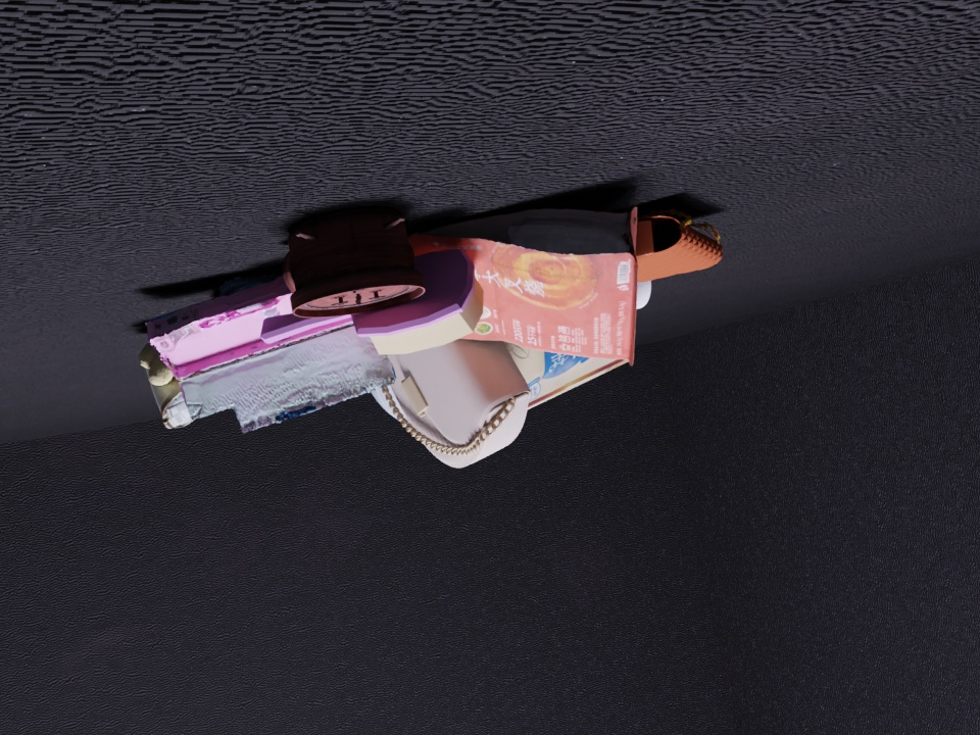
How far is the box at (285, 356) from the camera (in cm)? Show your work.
Endpoints: (166, 425), (383, 356)
True size ≈ 24.2 cm
Size in the image = sqrt((383 - 166)^2 + (425 - 356)^2) = 228 px
Focal length ≈ 940 px
Distance from the camera = focal length * true size / size in the image = 940 * 24.2 / 228 = 99.8 cm
